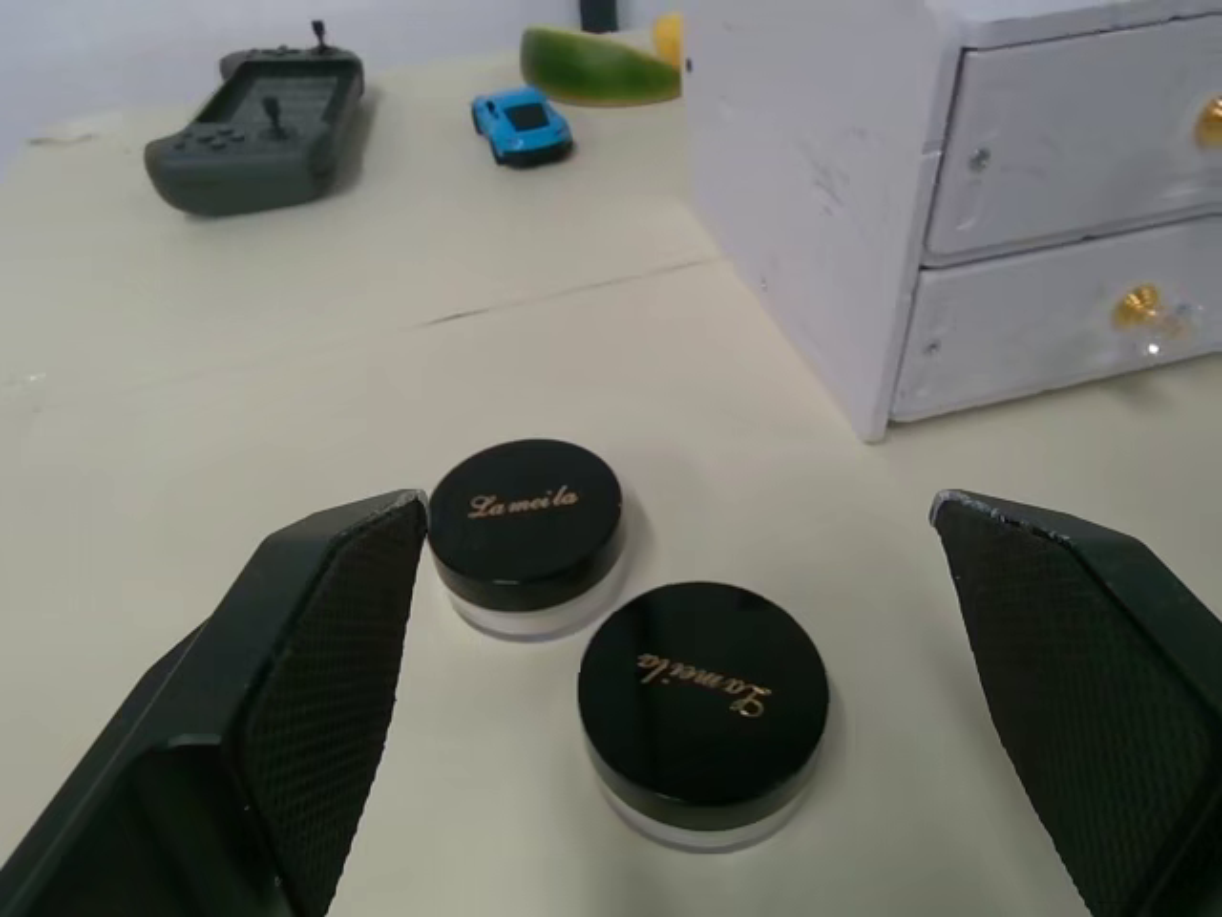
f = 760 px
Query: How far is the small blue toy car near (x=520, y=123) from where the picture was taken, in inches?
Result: 16.7
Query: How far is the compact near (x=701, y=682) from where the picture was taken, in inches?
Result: 6.3
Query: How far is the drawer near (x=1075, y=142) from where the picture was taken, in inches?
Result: 7.2
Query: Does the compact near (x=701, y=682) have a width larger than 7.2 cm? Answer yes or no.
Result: No.
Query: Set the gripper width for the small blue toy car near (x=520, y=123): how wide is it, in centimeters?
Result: 4.9
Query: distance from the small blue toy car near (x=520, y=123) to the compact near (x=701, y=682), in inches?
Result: 14.1
